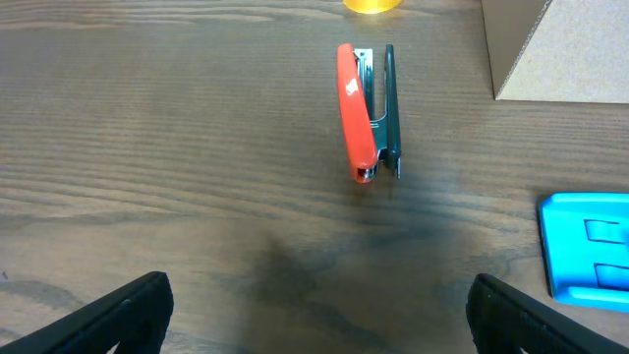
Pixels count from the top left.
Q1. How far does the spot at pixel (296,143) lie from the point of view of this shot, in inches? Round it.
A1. 8 inches

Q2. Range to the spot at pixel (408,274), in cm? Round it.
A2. 17 centimeters

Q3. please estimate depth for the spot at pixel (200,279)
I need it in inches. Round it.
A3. 7 inches

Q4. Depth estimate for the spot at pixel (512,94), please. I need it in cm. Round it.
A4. 20 centimeters

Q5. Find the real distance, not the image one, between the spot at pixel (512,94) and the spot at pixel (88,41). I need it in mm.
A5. 357 millimeters

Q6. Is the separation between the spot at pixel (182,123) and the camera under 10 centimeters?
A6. nope

